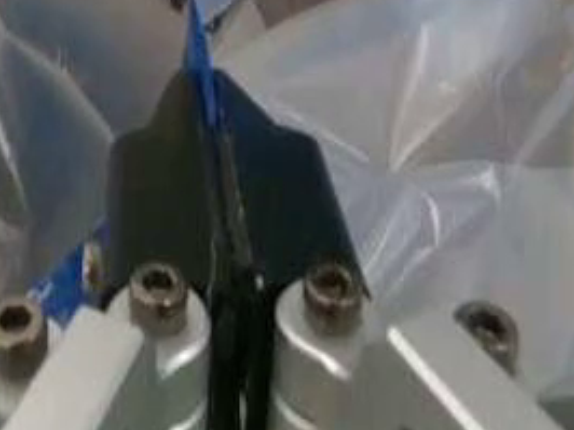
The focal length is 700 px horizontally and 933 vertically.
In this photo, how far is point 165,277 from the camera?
3.68 inches

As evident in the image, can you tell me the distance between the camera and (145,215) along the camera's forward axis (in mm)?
104

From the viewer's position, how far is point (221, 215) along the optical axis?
10.7 cm

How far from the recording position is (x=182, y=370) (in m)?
0.089

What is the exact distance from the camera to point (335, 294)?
9.6 cm

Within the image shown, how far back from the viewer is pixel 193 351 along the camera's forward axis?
90 mm

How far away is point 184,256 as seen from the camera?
100mm

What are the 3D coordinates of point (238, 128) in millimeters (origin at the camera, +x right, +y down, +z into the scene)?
(-8, -11, 122)

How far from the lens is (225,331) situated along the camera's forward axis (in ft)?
0.332

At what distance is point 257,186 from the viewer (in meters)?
0.112
